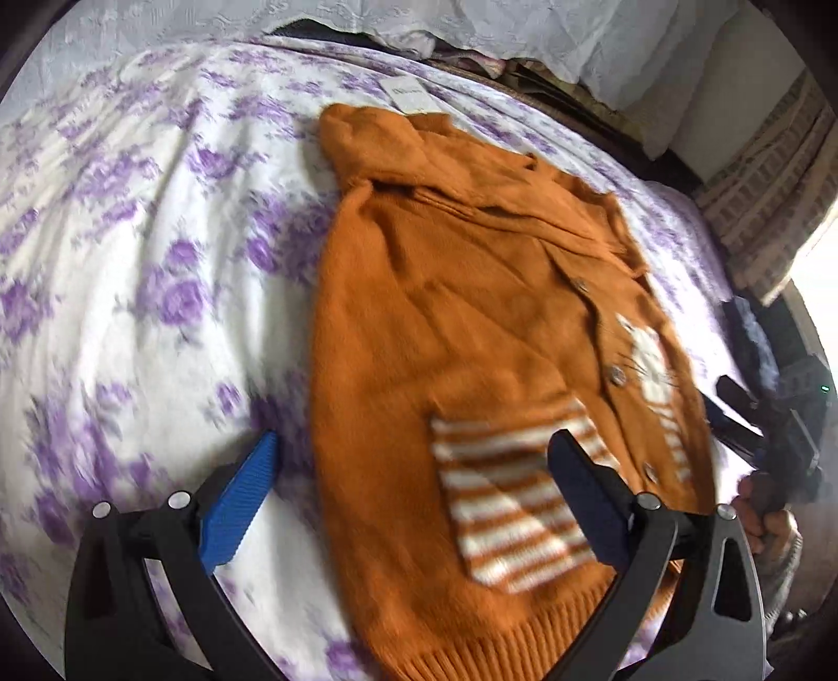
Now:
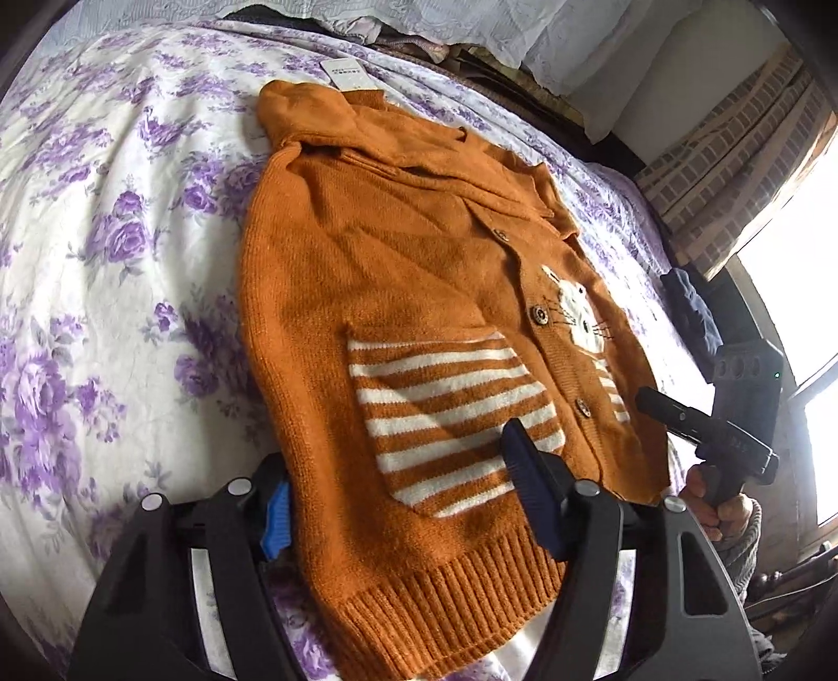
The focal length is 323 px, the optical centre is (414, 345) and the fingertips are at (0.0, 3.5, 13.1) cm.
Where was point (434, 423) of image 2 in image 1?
[513, 502]
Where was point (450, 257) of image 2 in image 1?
[533, 317]
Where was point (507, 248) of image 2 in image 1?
[586, 300]
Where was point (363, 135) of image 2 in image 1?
[436, 170]
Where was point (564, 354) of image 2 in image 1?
[636, 415]
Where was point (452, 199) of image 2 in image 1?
[531, 244]
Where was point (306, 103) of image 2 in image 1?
[371, 132]
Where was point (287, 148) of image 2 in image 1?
[357, 188]
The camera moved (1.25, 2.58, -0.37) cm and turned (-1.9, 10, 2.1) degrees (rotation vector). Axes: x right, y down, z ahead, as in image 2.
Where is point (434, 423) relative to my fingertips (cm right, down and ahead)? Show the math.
In image 1: (513, 502)
Lens distortion: too large to triangulate
Depth ≈ 11.3 cm
Right of the camera = (x - centre x) * depth / focal length = (434 - 414) * 11.3 / 323 = 0.7 cm
Down from the camera = (y - centre y) * depth / focal length = (423 - 345) * 11.3 / 323 = 2.7 cm
From the fingertips = (right, down, depth) - fingertips = (0.7, 2.7, 11.3) - (0.0, 3.5, 13.1) = (0.7, -0.8, -1.8) cm
Would closing now pinch that exact spot? maybe
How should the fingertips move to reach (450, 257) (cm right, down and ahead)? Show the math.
In image 1: (533, 317)
Lens distortion: small
Without the rotation = (533, 317) rotated by (1.9, -10, -2.1) degrees = (471, 305)
Disparity in y = 305 - 257 = 48 px
Pixels from centre = 305 - 345 = -40 px
Depth = (focal length * move down - pixels from centre * move ahead) / disparity = (323 * 2.58 - (-40) * (-0.37)) / 48 = (833.34 - 14.8) / 48 = 818.54 / 48 = 17.1 cm
Right of the camera ≈ 2.0 cm
Down from the camera ≈ -4.8 cm
From the fingertips = (right, down, depth) - fingertips = (2.0, -4.8, 17.1) - (0.0, 3.5, 13.1) = (2.0, -8.3, 4.0) cm
Would closing now pinch that exact spot? no
